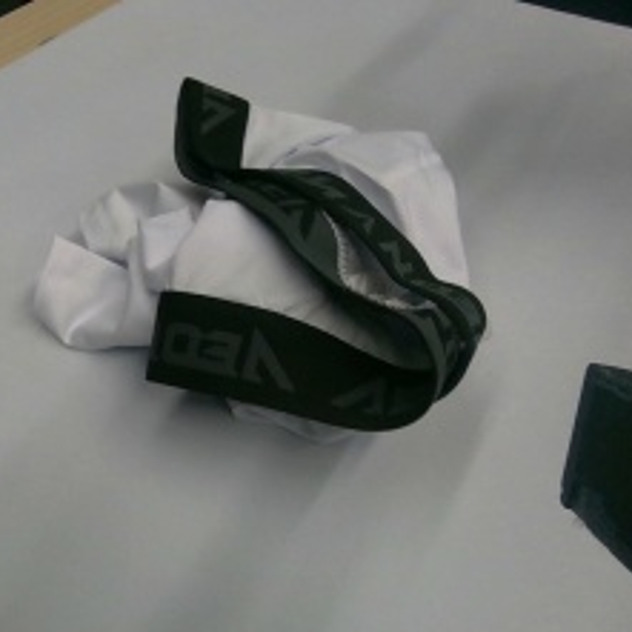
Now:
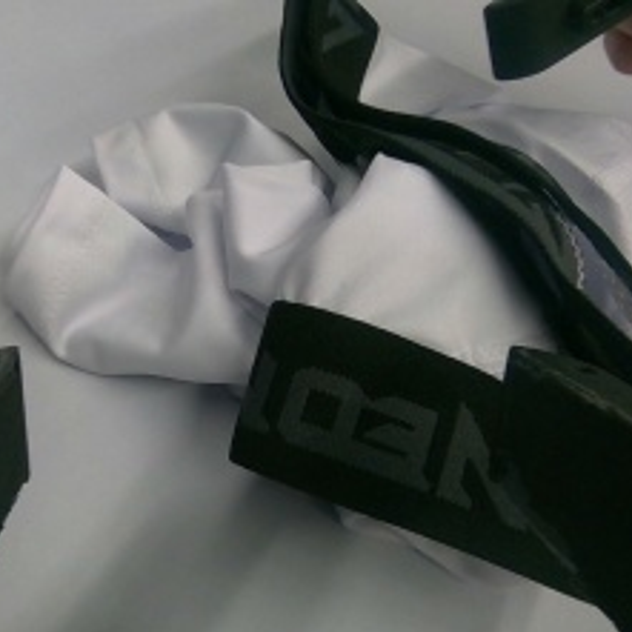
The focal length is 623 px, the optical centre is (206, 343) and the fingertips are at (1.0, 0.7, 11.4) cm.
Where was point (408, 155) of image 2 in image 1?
[228, 196]
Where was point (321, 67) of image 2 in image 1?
[199, 145]
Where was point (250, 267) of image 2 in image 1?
[152, 275]
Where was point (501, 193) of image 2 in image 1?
[273, 209]
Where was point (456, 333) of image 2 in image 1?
[253, 291]
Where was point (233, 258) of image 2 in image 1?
[145, 272]
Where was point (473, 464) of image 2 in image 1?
[262, 359]
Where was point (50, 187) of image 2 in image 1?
[49, 249]
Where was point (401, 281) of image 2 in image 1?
[222, 268]
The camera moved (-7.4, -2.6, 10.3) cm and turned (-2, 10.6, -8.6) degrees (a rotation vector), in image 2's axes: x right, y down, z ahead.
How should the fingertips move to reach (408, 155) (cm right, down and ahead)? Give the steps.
In image 1: (228, 196)
Lens distortion: small
Corrected for the turn = (228, 196) rotated by (2, -10.6, 8.6) degrees = (136, 168)
Parallax in x = 136 − 408 = -272 px
Pixels from centre = 136 − 206 = -70 px
Depth = (focal length × move right − pixels from centre × move ahead) / parallax = (623 × (-7.4) − (-70) × 10.3) / (-272) = (-4610.2 − (-721)) / (-272) = -3889.2 / (-272) = 14.3 cm
Right of the camera = (x − centre x) × depth / focal length = (408 − 206) × 14.3 / 623 = 4.6 cm
Down from the camera = (y − centre y) × depth / focal length = (155 − 343) × 14.3 / 623 = -4.3 cm
Offset = (right, down, depth) − fingertips = (4.6, -4.3, 14.3) − (1.0, 0.7, 11.4) = (3.6, -5.0, 2.9) cm
Between the fingers? no
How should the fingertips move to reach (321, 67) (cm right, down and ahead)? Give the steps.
In image 1: (199, 145)
Lens distortion: small
Corrected for the turn = (199, 145) rotated by (2, -10.6, 8.6) degrees = (114, 110)
Parallax in x = 114 − 321 = -207 px
Pixels from centre = 114 − 206 = -92 px
Depth = (focal length × move right − pixels from centre × move ahead) / parallax = (623 × (-7.4) − (-92) × 10.3) / (-207) = (-4610.2 − (-947.6)) / (-207) = -3662.6 / (-207) = 17.7 cm
Right of the camera = (x − centre x) × depth / focal length = (321 − 206) × 17.7 / 623 = 3.3 cm
Down from the camera = (y − centre y) × depth / focal length = (67 − 343) × 17.7 / 623 = -7.8 cm
Offset = (right, down, depth) − fingertips = (3.3, -7.8, 17.7) − (1.0, 0.7, 11.4) = (2.3, -8.5, 6.3) cm
Between the fingers? no
